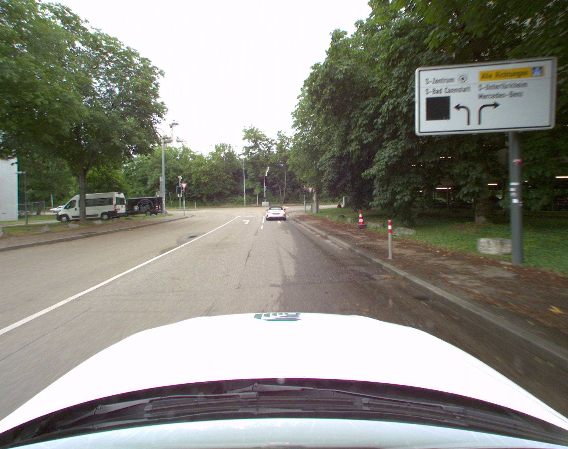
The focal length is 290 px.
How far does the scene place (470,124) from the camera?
561 cm

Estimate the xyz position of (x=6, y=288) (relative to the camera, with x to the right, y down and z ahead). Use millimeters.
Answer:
(-5255, 1181, 5298)

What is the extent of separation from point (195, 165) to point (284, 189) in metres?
19.1

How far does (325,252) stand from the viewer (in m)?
9.15

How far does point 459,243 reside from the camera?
333 inches

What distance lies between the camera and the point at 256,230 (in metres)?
17.3

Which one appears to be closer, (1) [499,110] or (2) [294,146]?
(1) [499,110]

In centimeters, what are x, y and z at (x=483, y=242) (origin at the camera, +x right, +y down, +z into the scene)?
(491, 43, 732)

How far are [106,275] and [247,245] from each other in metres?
5.19

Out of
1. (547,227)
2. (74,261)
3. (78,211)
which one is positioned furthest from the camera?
(78,211)

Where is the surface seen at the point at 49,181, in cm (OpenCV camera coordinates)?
(-3225, -585, 3765)

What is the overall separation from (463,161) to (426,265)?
575 cm

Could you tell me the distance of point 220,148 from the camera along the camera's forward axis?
59273 mm

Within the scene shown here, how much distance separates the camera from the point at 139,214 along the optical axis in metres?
33.6

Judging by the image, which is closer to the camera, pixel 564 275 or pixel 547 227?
pixel 564 275

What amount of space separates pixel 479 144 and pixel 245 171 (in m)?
59.1

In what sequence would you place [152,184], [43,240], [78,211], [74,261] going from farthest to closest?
[152,184] > [78,211] > [43,240] > [74,261]

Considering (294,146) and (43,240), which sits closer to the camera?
(43,240)

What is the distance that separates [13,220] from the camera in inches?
1258

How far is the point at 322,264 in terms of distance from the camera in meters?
7.50

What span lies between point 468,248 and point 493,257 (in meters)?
0.94

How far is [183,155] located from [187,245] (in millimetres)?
52801

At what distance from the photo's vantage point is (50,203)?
58636mm
